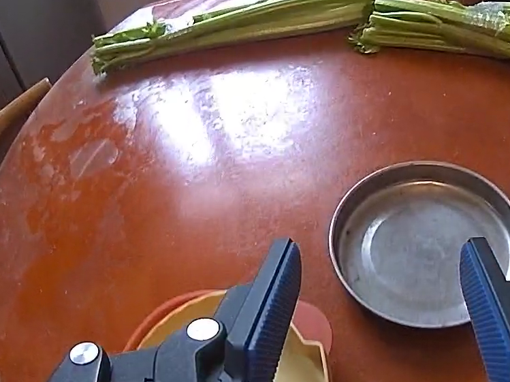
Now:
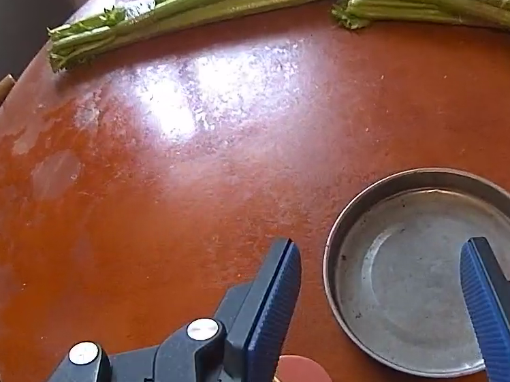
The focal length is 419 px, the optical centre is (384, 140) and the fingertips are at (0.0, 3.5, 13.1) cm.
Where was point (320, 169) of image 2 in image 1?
[331, 163]
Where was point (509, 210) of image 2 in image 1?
[492, 198]
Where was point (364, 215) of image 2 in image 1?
[367, 199]
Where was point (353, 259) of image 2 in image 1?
[355, 234]
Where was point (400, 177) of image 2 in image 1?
[399, 168]
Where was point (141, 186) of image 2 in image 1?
[172, 170]
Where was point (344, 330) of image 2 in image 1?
[345, 287]
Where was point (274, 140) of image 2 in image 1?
[293, 139]
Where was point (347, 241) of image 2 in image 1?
[351, 219]
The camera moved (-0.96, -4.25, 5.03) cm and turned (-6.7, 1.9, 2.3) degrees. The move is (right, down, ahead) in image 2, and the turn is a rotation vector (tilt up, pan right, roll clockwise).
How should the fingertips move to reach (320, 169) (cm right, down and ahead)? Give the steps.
In image 1: (331, 163)
Lens distortion: small
Without the rotation = (331, 163) rotated by (6.7, -1.9, -2.3) degrees = (317, 116)
Parallax in y = 116 - 169 = -53 px
Pixels from centre = 116 - 140 = -24 px
Depth = (focal length * move down - pixels from centre * move ahead) / parallax = (419 * (-4.25) - (-24) * 5.03) / (-53) = (-1780.75 - (-120.72)) / (-53) = -1660.03 / (-53) = 31.3 cm
Right of the camera = (x - centre x) * depth / focal length = (320 - 384) * 31.3 / 419 = -4.8 cm
Down from the camera = (y - centre y) * depth / focal length = (169 - 140) * 31.3 / 419 = 2.2 cm
Offset = (right, down, depth) - fingertips = (-4.8, 2.2, 31.3) - (0.0, 3.5, 13.1) = (-4.8, -1.3, 18.2) cm
If I closed now, would that point be between the fingertips? no
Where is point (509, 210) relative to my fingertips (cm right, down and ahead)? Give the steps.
In image 1: (492, 198)
Lens distortion: small
Without the rotation = (492, 198) rotated by (6.7, -1.9, -2.3) degrees = (478, 144)
Parallax in y = 144 - 210 = -66 px
Pixels from centre = 144 - 140 = 4 px
Depth = (focal length * move down - pixels from centre * move ahead) / parallax = (419 * (-4.25) - 4 * 5.03) / (-66) = (-1780.75 - 20.12) / (-66) = -1800.87 / (-66) = 27.3 cm
Right of the camera ≈ 8.5 cm
Down from the camera ≈ 4.8 cm
Offset = (right, down, depth) - fingertips = (8.5, 4.8, 27.3) - (0.0, 3.5, 13.1) = (8.5, 1.3, 14.2) cm
If I closed now, would that point be between the fingertips? no
